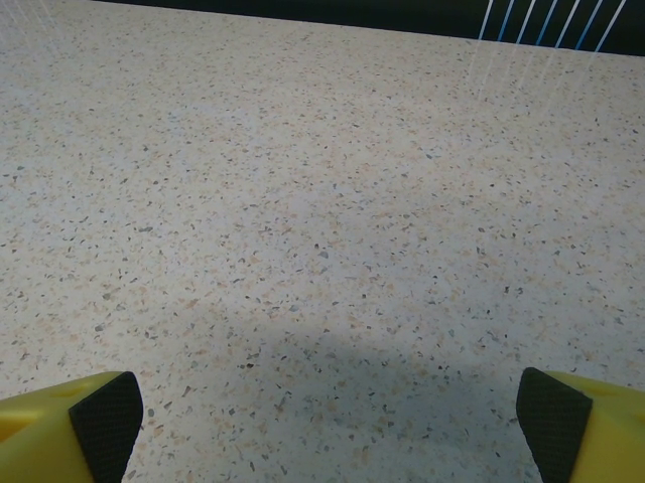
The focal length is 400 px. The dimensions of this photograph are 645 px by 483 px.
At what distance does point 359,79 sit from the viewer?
0.32m

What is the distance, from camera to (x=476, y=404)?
6.44 inches

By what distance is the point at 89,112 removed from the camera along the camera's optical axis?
0.29m

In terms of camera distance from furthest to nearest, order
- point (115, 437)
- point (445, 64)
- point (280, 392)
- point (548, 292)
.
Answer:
point (445, 64) > point (548, 292) > point (280, 392) > point (115, 437)

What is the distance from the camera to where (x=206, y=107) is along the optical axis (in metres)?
0.30

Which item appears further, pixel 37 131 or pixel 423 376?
pixel 37 131

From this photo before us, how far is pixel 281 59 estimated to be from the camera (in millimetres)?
341

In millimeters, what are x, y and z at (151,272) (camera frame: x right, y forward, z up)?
(-89, 204, -14)

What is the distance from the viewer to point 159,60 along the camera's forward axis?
13.33 inches

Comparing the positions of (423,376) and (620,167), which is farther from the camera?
(620,167)

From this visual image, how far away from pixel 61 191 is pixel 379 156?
0.656 feet

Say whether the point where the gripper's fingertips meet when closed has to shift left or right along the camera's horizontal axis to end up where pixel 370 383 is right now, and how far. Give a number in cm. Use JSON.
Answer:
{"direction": "right", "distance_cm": 1.8}

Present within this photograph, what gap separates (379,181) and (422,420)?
0.462ft

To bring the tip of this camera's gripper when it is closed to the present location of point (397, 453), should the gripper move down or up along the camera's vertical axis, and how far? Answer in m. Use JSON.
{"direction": "down", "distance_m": 0.046}

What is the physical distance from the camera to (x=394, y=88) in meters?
0.31

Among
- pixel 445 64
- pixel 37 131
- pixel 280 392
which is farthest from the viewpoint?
pixel 445 64

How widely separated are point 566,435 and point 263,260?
15.7 centimetres

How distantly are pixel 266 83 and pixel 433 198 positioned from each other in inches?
6.74

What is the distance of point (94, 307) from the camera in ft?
0.62

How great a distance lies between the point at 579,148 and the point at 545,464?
251mm

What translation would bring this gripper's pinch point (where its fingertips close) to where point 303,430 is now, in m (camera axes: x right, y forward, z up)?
(-0.009, 0.064, -0.039)

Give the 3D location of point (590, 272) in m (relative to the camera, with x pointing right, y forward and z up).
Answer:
(0.140, 0.205, -0.014)

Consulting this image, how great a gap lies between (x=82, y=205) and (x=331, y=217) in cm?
14.8

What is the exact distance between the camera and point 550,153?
0.26 metres

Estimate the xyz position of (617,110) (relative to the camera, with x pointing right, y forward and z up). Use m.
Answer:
(0.222, 0.296, 0.103)

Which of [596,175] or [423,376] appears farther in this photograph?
[596,175]

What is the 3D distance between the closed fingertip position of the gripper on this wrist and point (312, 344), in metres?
0.09
